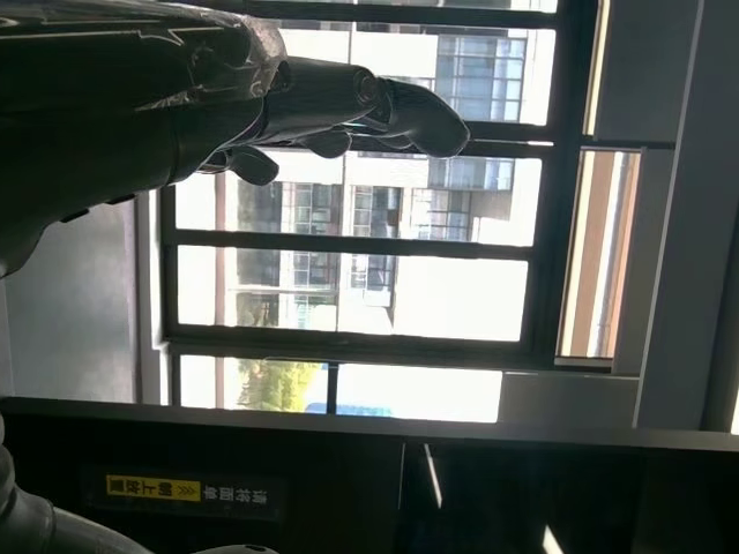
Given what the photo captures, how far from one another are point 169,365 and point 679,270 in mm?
2840

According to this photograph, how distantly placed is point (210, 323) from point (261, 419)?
273.1cm

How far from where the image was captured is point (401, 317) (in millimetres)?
3024

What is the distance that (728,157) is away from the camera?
2.51 meters

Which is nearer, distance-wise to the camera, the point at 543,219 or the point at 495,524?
the point at 495,524

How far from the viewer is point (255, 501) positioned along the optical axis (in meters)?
0.48

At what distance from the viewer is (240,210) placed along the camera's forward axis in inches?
116.43

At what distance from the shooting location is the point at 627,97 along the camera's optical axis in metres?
2.66

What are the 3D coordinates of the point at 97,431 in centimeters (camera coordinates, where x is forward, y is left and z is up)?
(46.0, 26.5, -15.0)

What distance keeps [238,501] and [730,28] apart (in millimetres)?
2981

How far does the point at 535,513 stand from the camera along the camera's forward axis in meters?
0.48

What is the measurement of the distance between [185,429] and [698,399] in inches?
113.39

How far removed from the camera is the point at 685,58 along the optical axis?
2.62 metres

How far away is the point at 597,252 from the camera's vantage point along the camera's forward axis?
2.90 m

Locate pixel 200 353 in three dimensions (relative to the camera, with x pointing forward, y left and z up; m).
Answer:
(2.964, 1.035, -0.468)

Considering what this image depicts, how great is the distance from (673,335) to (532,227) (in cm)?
87.7

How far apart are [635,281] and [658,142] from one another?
72.5 centimetres

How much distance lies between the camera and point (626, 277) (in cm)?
280.0

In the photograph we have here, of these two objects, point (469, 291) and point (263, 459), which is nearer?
point (263, 459)

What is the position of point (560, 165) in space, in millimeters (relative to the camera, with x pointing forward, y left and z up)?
(2810, -1029, 606)

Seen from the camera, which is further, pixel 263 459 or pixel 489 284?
pixel 489 284
